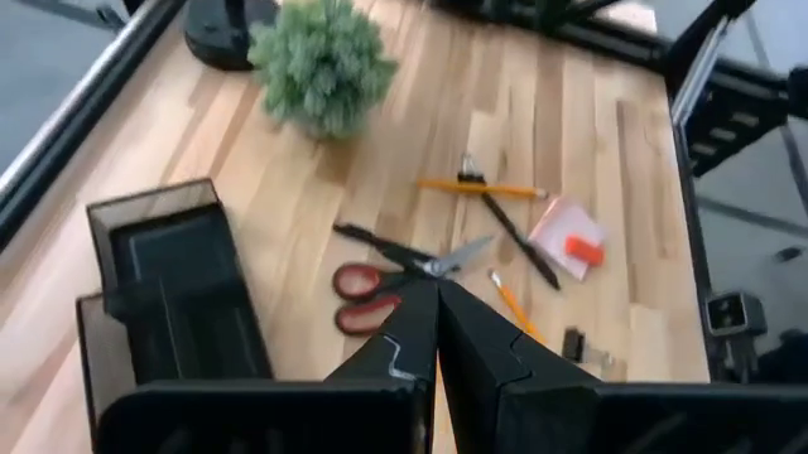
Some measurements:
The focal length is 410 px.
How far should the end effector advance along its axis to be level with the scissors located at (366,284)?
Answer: 0.28 meters
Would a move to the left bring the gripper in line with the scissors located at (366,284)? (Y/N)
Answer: Y
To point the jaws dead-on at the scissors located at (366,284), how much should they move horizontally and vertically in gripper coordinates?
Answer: left by 0.05 meters, down by 0.14 meters
